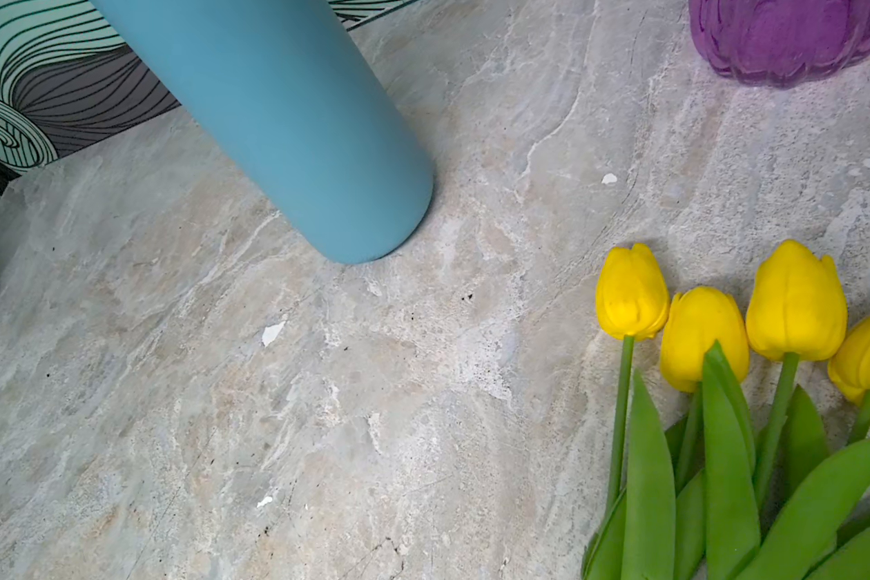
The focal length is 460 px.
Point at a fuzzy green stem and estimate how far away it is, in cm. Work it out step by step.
Pixel: (792, 357)
Edges: (755, 499), (793, 352)
Size in the image = sqrt((793 - 755)**2 + (499 - 352)**2) = 152 px
Physical size ~ 5.8 cm
Distance = focal length * physical size / size in the image = 460 * 5.8 / 152 = 17.6 cm
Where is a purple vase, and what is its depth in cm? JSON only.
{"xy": [792, 9], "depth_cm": 22.6}
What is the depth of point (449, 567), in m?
0.23
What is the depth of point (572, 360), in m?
0.25
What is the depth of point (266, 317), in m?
0.35
